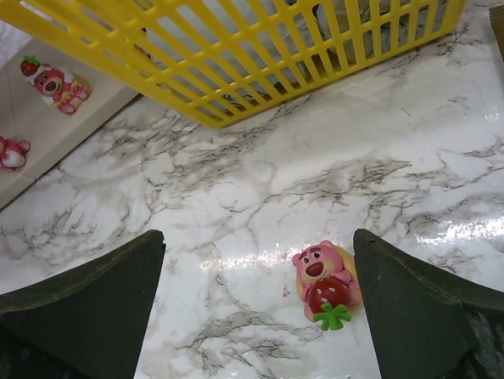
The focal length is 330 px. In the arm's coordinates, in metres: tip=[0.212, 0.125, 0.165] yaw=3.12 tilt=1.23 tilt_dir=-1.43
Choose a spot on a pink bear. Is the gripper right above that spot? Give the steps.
Pink bear: at (320, 263)
Spot straight below the gripper: (324, 266)
Error right in the picture ≈ -0.003 m
Error up in the picture ≈ 0.003 m
Picture right, in the arm's axes = (cos(yaw), sin(yaw)) = (cos(3.12), sin(3.12)) = (-1.000, 0.022)
Picture up, in the arm's axes = (-sin(yaw), cos(yaw)) = (-0.022, -1.000)
Move = error right × picture right + error up × picture up = -0.003 × (-1.000, 0.022) + 0.003 × (-0.022, -1.000) = (0.003, -0.003) m
Goal = tip + move = (0.212, 0.125) + (0.003, -0.003) = (0.215, 0.122) m
Distance to move = √(0.003² + (-0.003)²) = 0.004 m
Lined up (within 0.02 m)? 0.004 < 0.02, so yes
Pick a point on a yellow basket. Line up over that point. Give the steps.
Yellow basket: at (231, 70)
Spot straight below the gripper: (324, 266)
Error right in the picture ≈ -0.053 m
Error up in the picture ≈ 0.154 m
Picture right, in the arm's axes = (cos(yaw), sin(yaw)) = (cos(3.12), sin(3.12)) = (-1.000, 0.022)
Picture up, in the arm's axes = (-sin(yaw), cos(yaw)) = (-0.022, -1.000)
Move = error right × picture right + error up × picture up = -0.053 × (-1.000, 0.022) + 0.154 × (-0.022, -1.000) = (0.050, -0.155) m
Goal = tip + move = (0.212, 0.125) + (0.050, -0.155) = (0.262, -0.030) m
Distance to move = √(0.050² + (-0.155)²) = 0.163 m
Lined up before the move (within 0.02 m)? 0.163 ≥ 0.02, so no
